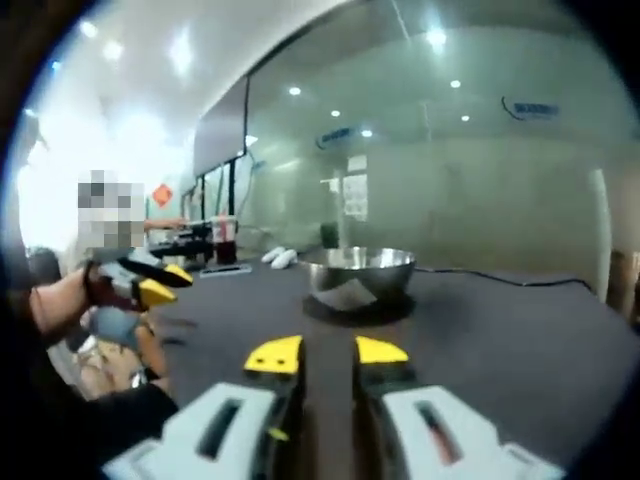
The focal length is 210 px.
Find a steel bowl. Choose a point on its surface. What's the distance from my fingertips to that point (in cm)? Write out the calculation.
Where the fingertips would meet: at (346, 327), depth ≈ 12.8 cm
Steel bowl: at (354, 277), depth ≈ 25.9 cm
Ahead = object depth − fingertip depth = 25.9 − 12.8 = 13.1 cm
Right of the fingertips ≈ 2.1 cm
Down from the fingertips ≈ -1.1 cm
Straight-line distance = √(ahead² + right² + down²) = √(13.1² + 2.1² + (-1.1)²) = 13.3 cm
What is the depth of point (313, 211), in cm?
98.9
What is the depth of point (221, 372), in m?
0.17
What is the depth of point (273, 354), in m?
0.08
